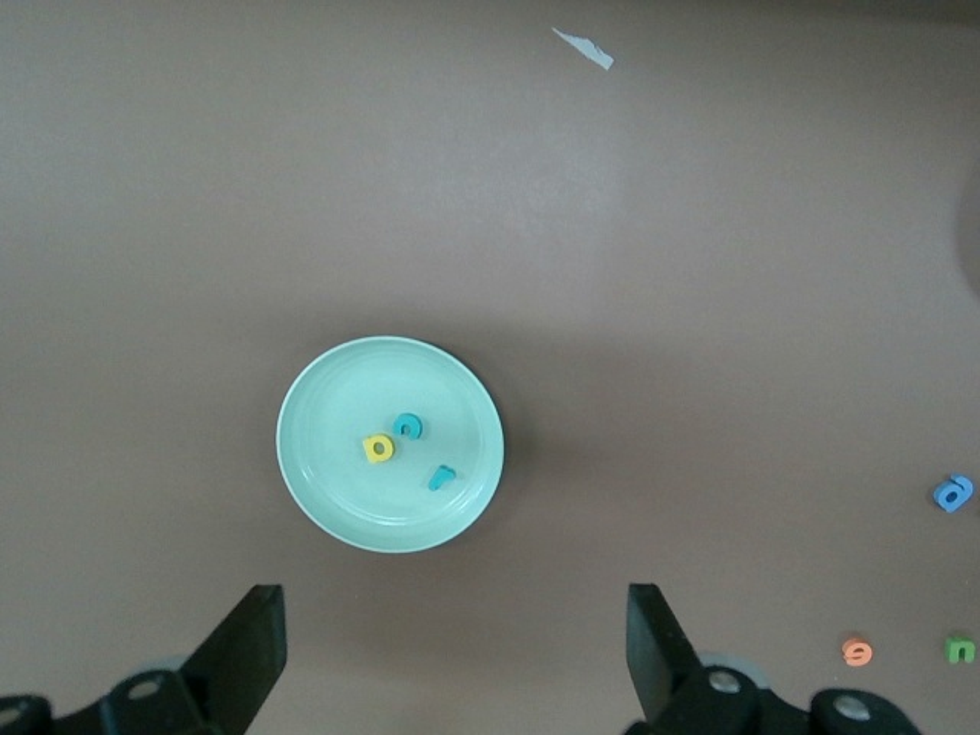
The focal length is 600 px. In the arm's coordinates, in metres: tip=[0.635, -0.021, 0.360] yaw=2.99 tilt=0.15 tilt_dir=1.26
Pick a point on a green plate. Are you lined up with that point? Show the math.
Green plate: at (378, 506)
Going straight down, the gripper lands at: (492, 347)
Error right in the image ~ -0.107 m
Error up in the image ~ -0.145 m
Image right, in the arm's axes = (cos(yaw), sin(yaw)) = (cos(2.99), sin(2.99)) = (-0.989, 0.151)
Image up, in the arm's axes = (-sin(yaw), cos(yaw)) = (-0.151, -0.989)
Move = error right * image right + error up * image up = -0.107 * (-0.989, 0.151) + (-0.145) * (-0.151, -0.989) = (0.128, 0.127) m
Target = tip + move = (0.635, -0.021) + (0.128, 0.127) = (0.763, 0.106) m
Length of the move = sqrt(0.128**2 + 0.127**2) = 0.180 m
Lined up (within 0.02 m)? 0.180 >= 0.02, so no
